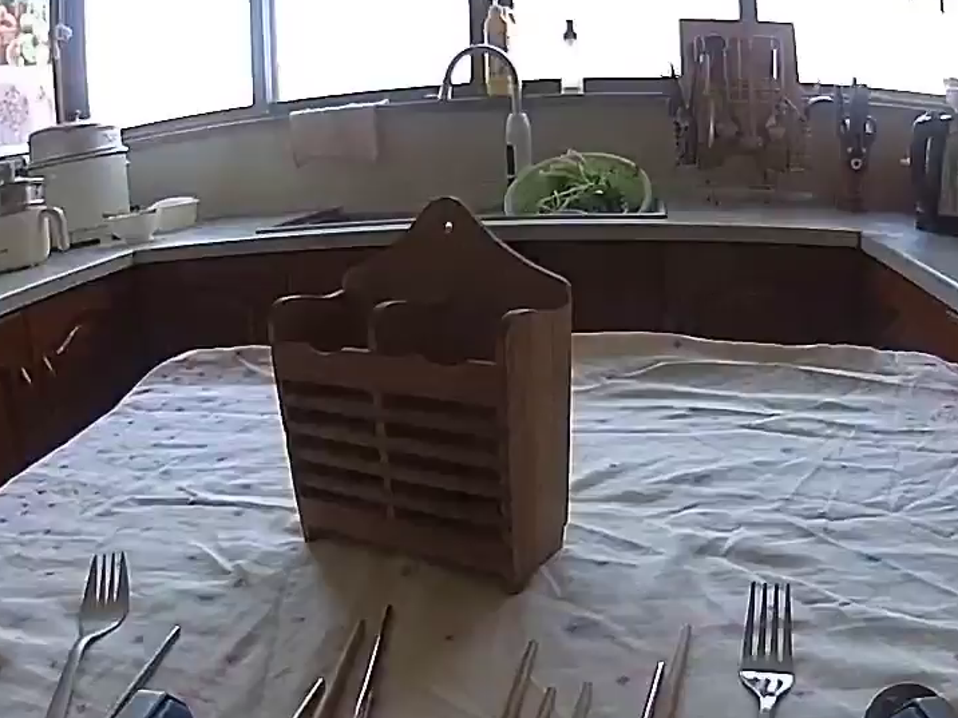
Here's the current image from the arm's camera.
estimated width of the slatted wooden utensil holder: 15.7 centimetres.
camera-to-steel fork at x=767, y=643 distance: 35.3 centimetres.
